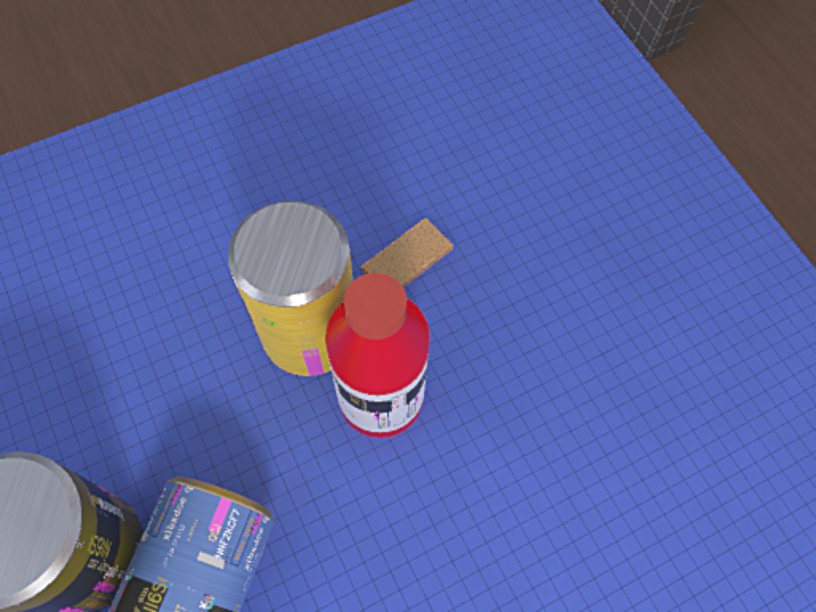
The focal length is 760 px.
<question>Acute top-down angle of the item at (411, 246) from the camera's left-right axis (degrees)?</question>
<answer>41 deg</answer>
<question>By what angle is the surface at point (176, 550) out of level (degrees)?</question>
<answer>7 deg</answer>
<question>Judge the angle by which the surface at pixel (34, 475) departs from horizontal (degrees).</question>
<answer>0 deg</answer>
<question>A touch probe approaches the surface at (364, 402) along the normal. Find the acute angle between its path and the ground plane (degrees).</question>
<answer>0 deg</answer>
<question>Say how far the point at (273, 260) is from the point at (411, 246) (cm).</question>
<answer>15.5 cm</answer>
